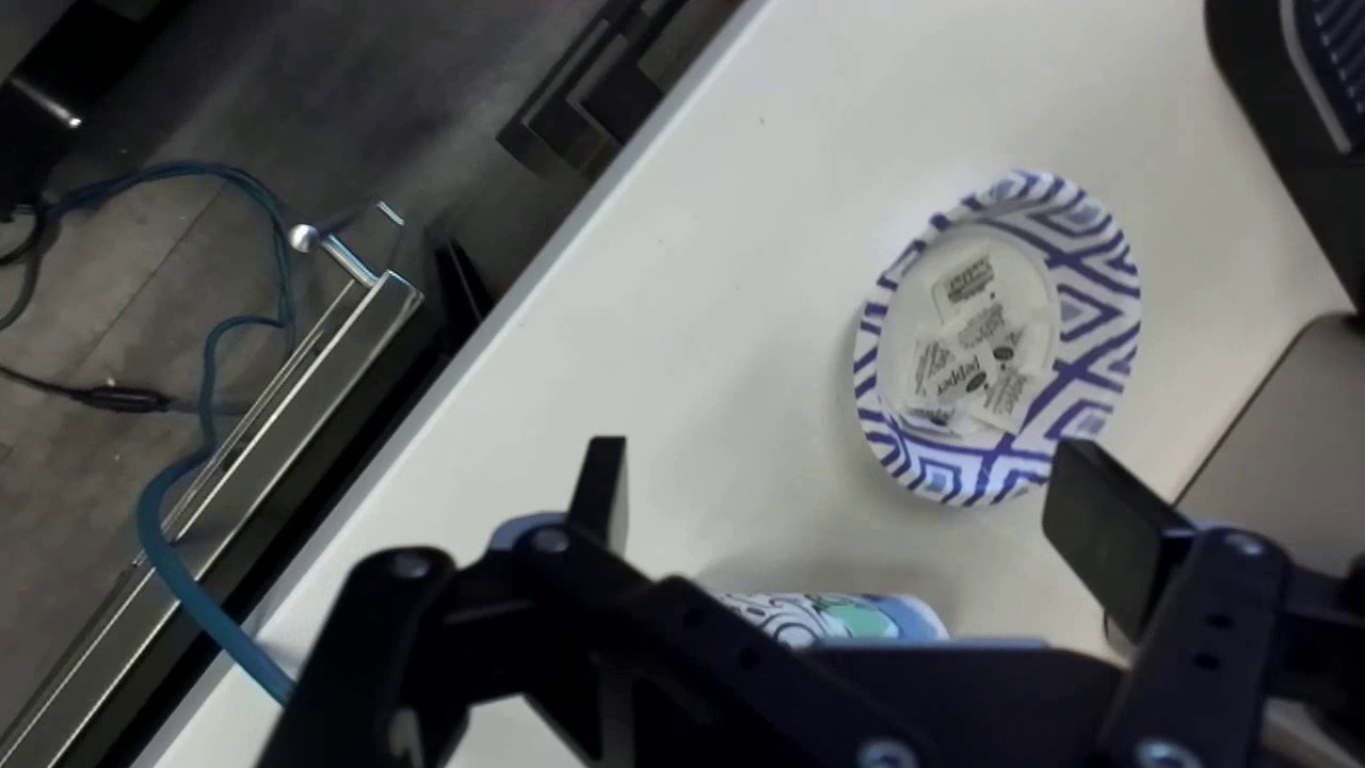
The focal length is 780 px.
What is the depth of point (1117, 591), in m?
0.14
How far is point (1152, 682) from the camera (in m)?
0.08
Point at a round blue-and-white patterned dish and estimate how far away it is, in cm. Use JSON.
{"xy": [1097, 310], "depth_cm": 36.1}
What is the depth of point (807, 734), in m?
0.07
